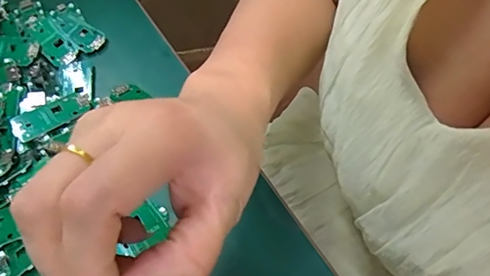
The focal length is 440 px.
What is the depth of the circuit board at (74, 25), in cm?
44.9
